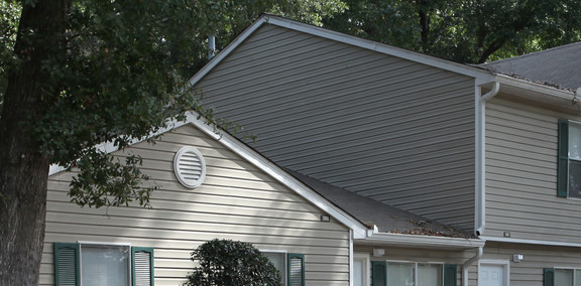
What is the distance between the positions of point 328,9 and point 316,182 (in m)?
10.9

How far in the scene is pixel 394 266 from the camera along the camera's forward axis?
18.8 m

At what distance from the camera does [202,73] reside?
81.2 ft

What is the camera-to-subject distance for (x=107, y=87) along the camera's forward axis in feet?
37.9

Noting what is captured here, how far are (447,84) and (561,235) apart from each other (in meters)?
4.18

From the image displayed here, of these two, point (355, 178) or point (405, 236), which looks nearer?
point (405, 236)

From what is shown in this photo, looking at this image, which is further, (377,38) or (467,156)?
(377,38)

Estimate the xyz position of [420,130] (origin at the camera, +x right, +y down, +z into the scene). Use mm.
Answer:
(2622, -256, 20766)

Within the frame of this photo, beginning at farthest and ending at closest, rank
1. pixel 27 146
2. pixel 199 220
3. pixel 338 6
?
pixel 338 6 → pixel 199 220 → pixel 27 146

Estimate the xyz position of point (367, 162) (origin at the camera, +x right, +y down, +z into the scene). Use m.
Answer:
(1.64, 0.42, 21.76)

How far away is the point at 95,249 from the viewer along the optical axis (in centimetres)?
1454

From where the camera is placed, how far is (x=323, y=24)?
35523mm

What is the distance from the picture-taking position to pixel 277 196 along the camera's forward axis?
54.6 feet

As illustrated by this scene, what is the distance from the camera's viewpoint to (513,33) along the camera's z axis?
34.2m

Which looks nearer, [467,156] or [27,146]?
[27,146]

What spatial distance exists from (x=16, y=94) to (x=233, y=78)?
497 inches

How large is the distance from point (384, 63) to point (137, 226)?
26.9 ft

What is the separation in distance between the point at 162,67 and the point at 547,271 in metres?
12.0

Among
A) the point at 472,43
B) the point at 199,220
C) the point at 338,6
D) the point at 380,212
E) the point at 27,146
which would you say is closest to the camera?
the point at 27,146

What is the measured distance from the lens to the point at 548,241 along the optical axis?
20.9 meters

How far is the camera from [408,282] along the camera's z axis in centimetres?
1900

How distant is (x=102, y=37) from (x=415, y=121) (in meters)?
10.3

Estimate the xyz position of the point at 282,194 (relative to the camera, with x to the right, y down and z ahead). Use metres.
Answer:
(-0.11, 0.84, 16.73)
